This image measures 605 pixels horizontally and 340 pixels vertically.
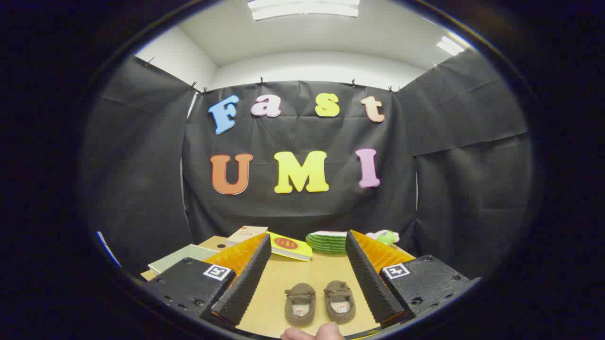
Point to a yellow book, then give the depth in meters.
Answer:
(290,247), 0.690 meters

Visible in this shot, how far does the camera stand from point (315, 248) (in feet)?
2.390

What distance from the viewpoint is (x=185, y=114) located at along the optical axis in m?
0.913

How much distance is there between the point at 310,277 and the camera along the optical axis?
49.4 centimetres

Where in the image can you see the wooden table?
[303,276]

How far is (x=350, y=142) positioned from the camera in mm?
1067

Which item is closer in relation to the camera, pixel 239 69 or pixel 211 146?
pixel 211 146

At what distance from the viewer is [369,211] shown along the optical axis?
1038mm

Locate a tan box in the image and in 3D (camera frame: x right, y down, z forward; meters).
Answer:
(246, 234), at (-0.332, 0.365, 0.734)

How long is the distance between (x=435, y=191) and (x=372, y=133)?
2.304 feet

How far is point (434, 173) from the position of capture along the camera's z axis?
837mm

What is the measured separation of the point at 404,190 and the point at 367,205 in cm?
33.8

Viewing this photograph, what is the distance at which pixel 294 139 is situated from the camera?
1057 millimetres

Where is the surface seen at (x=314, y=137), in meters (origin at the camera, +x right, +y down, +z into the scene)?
(0.046, -0.316, 1.066)

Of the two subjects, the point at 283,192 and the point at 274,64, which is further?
the point at 274,64

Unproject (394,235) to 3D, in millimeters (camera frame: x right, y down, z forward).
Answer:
(450, 358, 661)

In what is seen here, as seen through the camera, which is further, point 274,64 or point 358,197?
point 274,64

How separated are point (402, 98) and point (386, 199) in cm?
103.7

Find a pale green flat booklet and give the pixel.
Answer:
(177, 259)

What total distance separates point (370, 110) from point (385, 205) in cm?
87.5

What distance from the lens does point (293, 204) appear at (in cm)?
101.0
